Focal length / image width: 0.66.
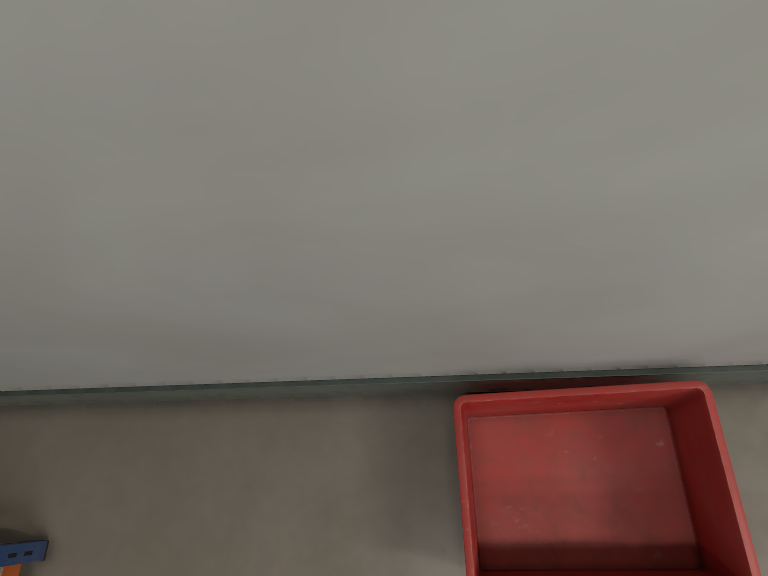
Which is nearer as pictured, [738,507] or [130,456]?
[738,507]

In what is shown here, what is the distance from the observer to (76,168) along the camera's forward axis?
33.3 centimetres

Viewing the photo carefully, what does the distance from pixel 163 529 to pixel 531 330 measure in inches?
34.51

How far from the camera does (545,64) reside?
0.250 m

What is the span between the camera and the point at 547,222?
39.8 centimetres

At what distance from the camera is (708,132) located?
0.297m

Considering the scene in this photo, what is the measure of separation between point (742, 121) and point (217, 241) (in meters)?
0.375

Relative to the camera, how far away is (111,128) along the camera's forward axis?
295mm

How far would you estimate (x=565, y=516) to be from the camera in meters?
0.921

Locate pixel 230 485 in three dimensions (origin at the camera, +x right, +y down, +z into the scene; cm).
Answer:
(-31.9, 41.1, 106.2)

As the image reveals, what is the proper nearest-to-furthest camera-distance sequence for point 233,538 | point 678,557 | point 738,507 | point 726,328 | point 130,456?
point 726,328
point 738,507
point 678,557
point 233,538
point 130,456

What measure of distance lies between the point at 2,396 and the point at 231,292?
0.902m

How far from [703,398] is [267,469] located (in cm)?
81.1

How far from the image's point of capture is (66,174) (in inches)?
13.35

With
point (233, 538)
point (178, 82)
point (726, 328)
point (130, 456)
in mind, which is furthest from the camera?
point (130, 456)

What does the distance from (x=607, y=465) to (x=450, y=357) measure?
39.5 centimetres

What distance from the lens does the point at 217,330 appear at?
675 millimetres

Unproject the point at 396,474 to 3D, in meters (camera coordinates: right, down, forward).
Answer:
(0.025, 0.368, 1.007)

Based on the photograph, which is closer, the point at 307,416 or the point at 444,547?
the point at 444,547

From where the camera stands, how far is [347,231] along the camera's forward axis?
41.3 centimetres

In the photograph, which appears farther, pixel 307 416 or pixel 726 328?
pixel 307 416

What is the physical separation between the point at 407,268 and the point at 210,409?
0.818 metres

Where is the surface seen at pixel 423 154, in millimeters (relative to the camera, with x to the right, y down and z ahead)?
(25, -83, 317)
